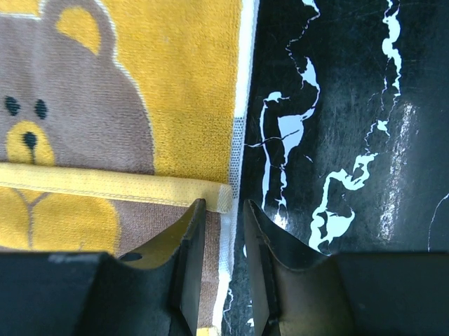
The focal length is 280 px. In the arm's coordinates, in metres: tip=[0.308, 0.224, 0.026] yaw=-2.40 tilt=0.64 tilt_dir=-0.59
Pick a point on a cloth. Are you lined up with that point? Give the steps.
Cloth: at (122, 91)
Going straight down, the gripper lands at: (224, 205)
Offset right in the image ≈ -0.054 m
Offset up in the image ≈ 0.061 m
Image right, in the arm's axes = (cos(yaw), sin(yaw)) = (cos(-2.40), sin(-2.40)) = (-0.737, -0.675)
Image up, in the arm's axes = (-sin(yaw), cos(yaw)) = (0.675, -0.737)
Move = offset right × image right + offset up × image up = -0.054 × (-0.737, -0.675) + 0.061 × (0.675, -0.737) = (0.081, -0.009) m
Target = tip + move = (0.308, 0.224) + (0.081, -0.009) = (0.389, 0.215) m
Distance to move = √(0.081² + (-0.009)²) = 0.081 m
Lined up (within 0.02 m)? 0.081 ≥ 0.02, so no
